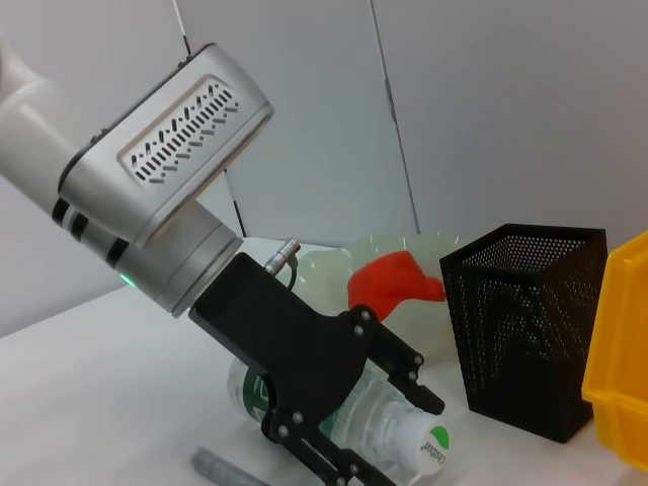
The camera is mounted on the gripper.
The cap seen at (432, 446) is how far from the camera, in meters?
0.306
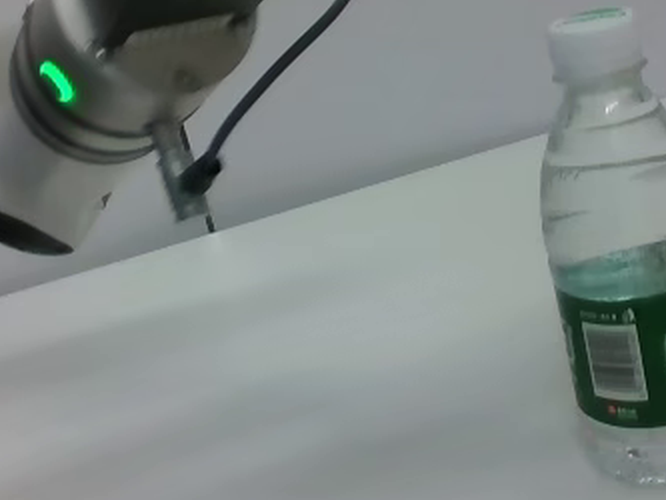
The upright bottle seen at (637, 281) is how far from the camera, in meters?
0.423
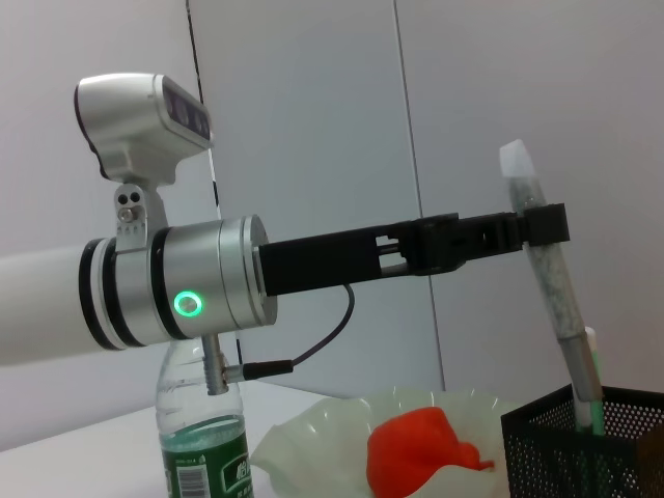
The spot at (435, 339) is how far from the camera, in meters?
0.656
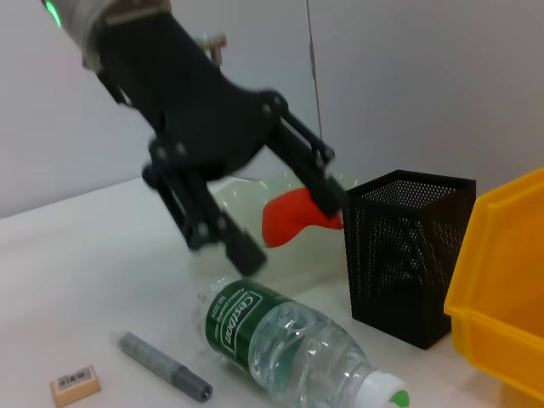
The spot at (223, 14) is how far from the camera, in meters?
0.778
